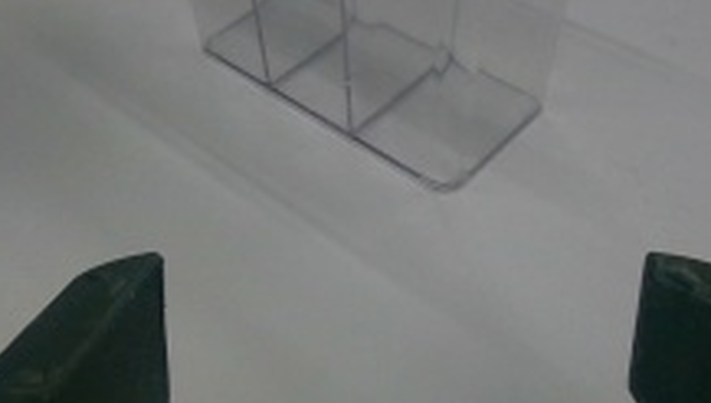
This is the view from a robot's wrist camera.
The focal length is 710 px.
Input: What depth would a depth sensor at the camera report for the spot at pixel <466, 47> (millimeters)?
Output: 190 millimeters
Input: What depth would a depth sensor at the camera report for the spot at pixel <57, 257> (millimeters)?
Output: 223 millimeters
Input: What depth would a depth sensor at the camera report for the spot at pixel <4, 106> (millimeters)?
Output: 273 millimeters
